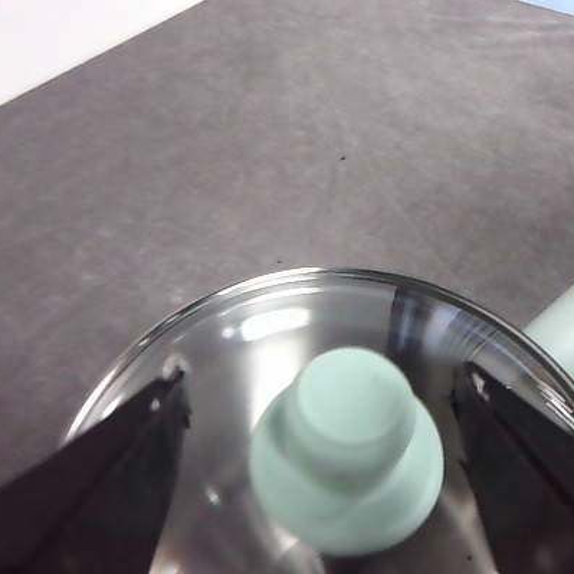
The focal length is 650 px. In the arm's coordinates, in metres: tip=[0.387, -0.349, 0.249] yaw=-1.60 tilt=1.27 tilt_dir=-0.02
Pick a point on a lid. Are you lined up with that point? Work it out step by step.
Lid: pixel (345, 449)
Spot straight below the gripper: (337, 522)
Error right in the image ≈ 0.003 m
Error up in the image ≈ 0.007 m
Image right, in the arm's axes = (cos(yaw), sin(yaw)) = (cos(-1.60), sin(-1.60)) = (-0.029, -1.000)
Image up, in the arm's axes = (-sin(yaw), cos(yaw)) = (1.000, -0.029)
Move = error right * image right + error up * image up = 0.003 * (-0.029, -1.000) + 0.007 * (1.000, -0.029) = (0.007, -0.003) m
Goal = tip + move = (0.387, -0.349) + (0.007, -0.003) = (0.394, -0.352) m
Distance to move = sqrt(0.007^2 + (-0.003)^2) = 0.008 m
Lined up (within 0.02 m)? 0.008 < 0.02, so yes
